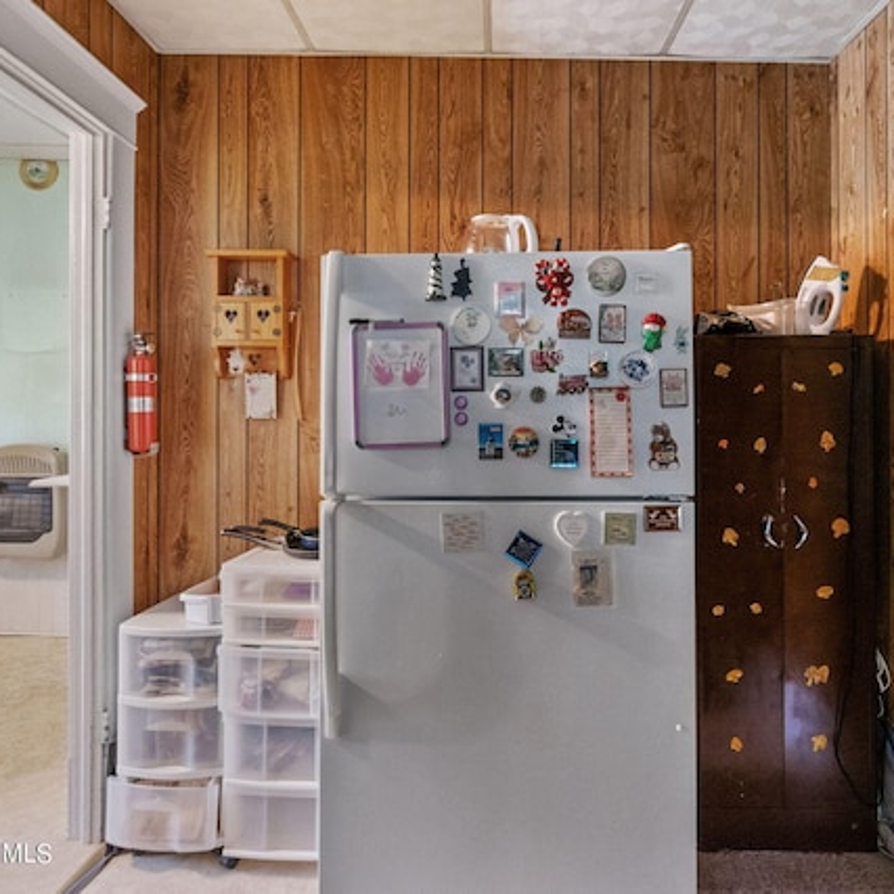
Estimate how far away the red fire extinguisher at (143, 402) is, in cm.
199.2
